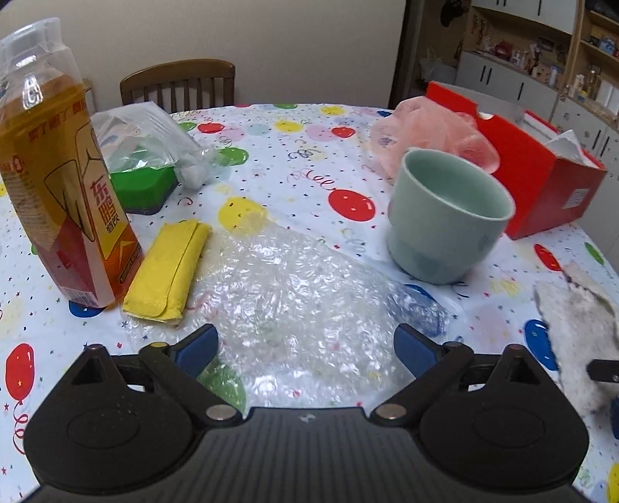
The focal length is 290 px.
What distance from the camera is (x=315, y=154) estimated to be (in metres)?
0.336

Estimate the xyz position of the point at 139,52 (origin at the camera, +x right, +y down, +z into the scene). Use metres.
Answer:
(-0.618, -0.761, 0.732)

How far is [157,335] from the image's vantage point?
15.9 cm

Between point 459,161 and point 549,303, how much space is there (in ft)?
0.523

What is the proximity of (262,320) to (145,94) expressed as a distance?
1.115 m

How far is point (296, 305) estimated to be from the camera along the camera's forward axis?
185mm

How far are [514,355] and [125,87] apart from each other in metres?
1.212

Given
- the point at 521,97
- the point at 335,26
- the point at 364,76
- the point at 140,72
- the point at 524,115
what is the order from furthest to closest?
1. the point at 521,97
2. the point at 364,76
3. the point at 335,26
4. the point at 140,72
5. the point at 524,115

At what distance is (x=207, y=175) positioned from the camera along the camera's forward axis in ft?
0.902

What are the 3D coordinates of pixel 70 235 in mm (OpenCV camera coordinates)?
(-131, -13, 122)

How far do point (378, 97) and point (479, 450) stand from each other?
141.9 centimetres

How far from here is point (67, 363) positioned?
13.2cm

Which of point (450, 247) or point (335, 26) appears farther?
point (335, 26)

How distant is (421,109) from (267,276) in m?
0.193

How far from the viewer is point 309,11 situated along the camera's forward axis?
32.06 inches

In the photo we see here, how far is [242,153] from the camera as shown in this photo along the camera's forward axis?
0.325 metres

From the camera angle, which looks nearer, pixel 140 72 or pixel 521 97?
pixel 140 72

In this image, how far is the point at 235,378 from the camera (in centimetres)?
14.7

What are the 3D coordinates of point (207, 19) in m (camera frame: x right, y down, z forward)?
(-0.360, -0.866, 0.739)

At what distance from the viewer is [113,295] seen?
16.2 cm

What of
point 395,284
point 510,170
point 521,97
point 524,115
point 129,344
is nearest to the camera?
point 129,344

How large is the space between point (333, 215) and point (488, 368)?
194mm
